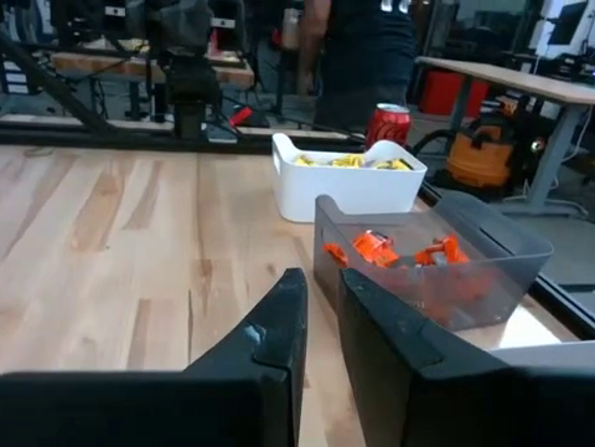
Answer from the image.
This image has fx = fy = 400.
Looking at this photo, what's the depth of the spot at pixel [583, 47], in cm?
344.7 cm from the camera.

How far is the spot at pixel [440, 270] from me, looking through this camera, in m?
Close to 0.313 m.

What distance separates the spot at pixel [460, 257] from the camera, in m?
The camera is 0.407 m from the spot at pixel [460, 257].

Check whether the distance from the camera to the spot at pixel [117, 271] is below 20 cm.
no

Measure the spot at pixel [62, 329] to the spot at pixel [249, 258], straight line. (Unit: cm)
Estimated: 18.8 cm.

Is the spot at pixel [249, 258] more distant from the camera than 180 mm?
yes

